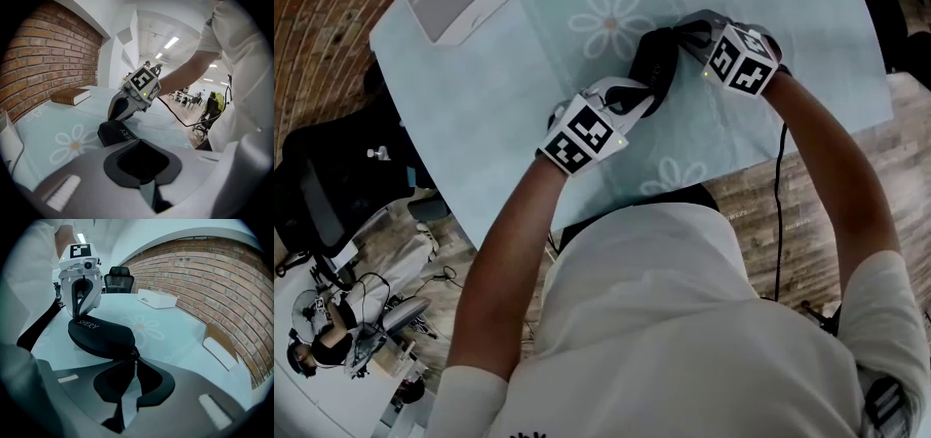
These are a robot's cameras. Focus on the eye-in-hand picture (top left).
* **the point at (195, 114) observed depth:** 268 cm
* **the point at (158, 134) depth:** 22 cm
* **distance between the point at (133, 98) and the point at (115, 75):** 110 cm
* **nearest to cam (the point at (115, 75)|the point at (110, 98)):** the point at (110, 98)
